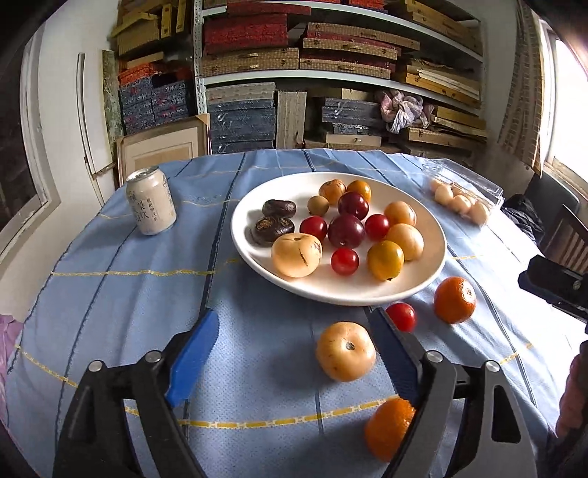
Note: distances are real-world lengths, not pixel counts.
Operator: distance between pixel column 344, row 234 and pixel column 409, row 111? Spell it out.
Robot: one thousand two hundred seventy-four millimetres
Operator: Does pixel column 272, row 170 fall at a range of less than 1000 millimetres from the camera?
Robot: yes
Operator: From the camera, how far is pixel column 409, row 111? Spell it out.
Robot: one thousand eleven millimetres
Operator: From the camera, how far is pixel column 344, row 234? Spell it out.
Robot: two hundred thirty millimetres
